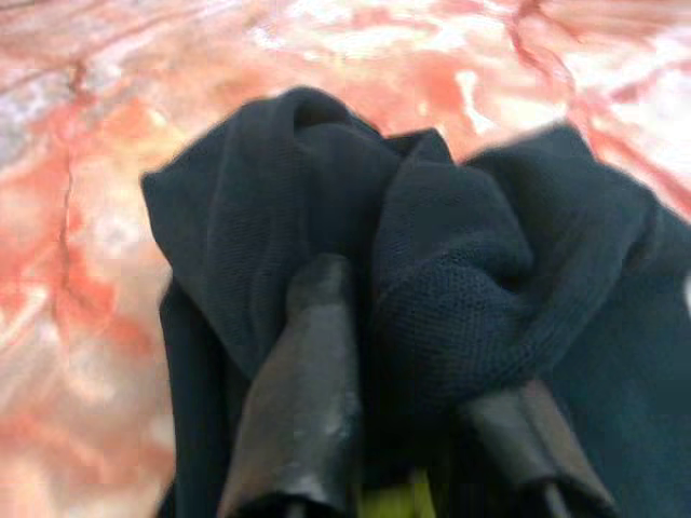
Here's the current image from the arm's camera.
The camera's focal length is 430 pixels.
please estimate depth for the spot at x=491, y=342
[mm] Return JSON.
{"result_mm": 60}
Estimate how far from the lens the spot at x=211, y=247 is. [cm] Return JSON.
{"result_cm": 10.2}
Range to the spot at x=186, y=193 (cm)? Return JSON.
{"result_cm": 12.5}
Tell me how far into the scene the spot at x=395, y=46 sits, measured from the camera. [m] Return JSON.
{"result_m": 0.308}
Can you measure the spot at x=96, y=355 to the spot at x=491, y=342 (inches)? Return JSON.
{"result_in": 5.9}
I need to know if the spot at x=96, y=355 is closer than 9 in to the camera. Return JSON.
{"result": true}
